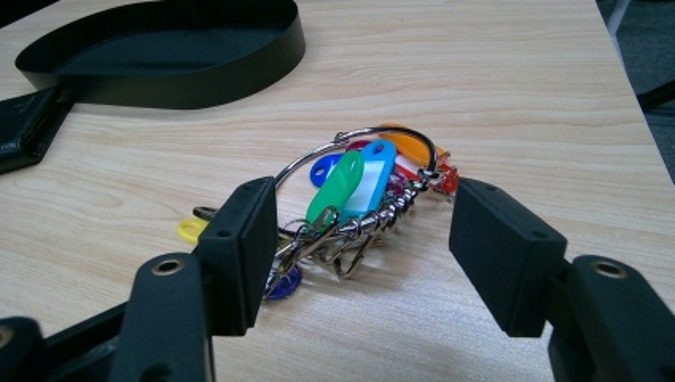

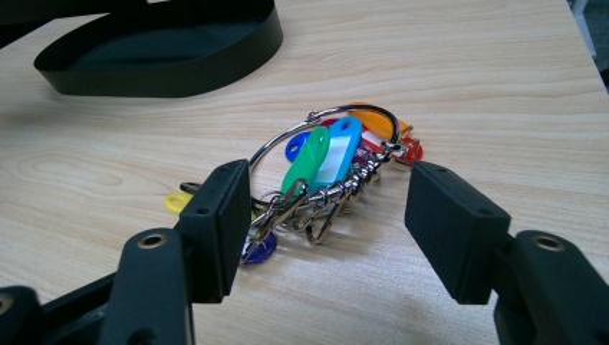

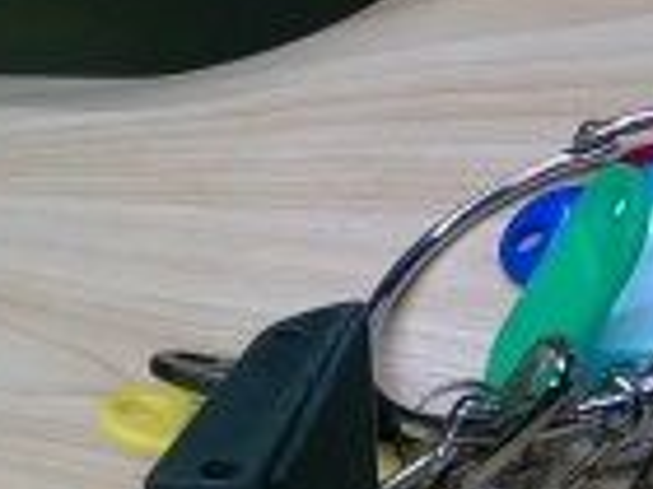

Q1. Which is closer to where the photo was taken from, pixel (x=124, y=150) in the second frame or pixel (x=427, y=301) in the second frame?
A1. pixel (x=427, y=301) in the second frame

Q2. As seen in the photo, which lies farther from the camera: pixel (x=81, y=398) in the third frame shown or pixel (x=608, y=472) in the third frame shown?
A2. pixel (x=81, y=398) in the third frame shown

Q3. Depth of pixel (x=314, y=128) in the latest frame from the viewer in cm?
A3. about 24.0cm

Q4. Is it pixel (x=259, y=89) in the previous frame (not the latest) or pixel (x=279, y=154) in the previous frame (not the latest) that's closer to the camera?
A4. pixel (x=279, y=154) in the previous frame (not the latest)

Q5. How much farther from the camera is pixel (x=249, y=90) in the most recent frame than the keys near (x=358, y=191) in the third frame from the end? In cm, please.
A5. 10.9cm

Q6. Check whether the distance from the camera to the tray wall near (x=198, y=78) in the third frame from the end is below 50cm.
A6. yes

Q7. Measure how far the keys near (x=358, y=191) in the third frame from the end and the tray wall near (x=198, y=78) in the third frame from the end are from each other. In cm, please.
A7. about 16.2cm

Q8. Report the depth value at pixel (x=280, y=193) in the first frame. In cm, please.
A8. about 18.8cm

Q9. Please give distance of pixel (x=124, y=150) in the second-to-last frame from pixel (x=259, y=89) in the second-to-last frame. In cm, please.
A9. about 11.2cm

